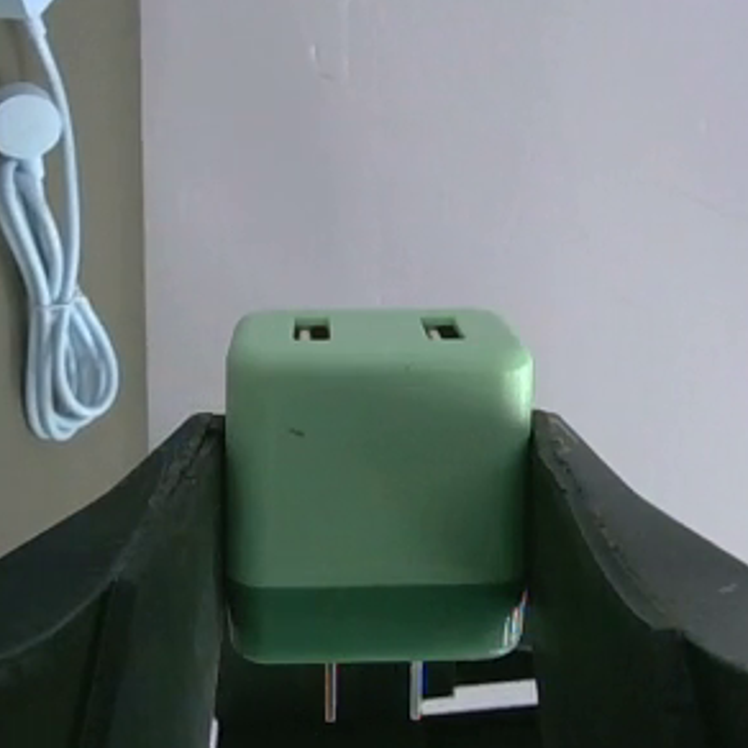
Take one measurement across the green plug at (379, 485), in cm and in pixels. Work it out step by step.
True span ≈ 4.8 cm
Opposite edges: (379, 311), (379, 662)
Span in pixels = 662 - 311 = 351 px
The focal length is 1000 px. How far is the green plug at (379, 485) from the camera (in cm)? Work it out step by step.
Depth = focal length × true span / span in pixels = 1000 × 4.8 / 351 = 13.7 cm
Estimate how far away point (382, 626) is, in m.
0.135
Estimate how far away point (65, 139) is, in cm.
56.0
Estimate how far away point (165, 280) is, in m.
0.788
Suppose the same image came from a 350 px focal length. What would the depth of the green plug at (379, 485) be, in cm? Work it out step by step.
Depth = focal length × true span / span in pixels = 350 × 4.8 / 351 = 4.8 cm
